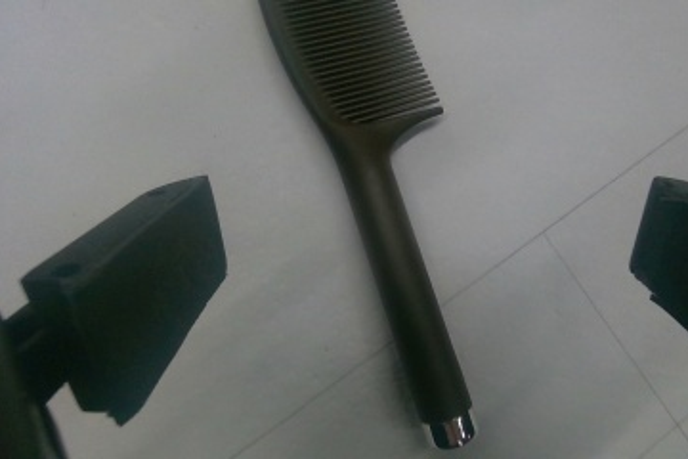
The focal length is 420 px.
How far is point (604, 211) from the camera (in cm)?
16.5
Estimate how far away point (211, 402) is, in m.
0.146
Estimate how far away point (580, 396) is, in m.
0.158
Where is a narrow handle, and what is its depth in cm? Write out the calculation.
Position in the image: (394, 253)
Endpoints: (363, 156), (449, 420)
Size in pixels = √((449 − 363)² + (420 − 156)²) = 278 px
True size ≈ 9.5 cm
Distance from the camera = focal length × true size ÷ size in pixels = 420 × 9.5 ÷ 278 = 14.4 cm
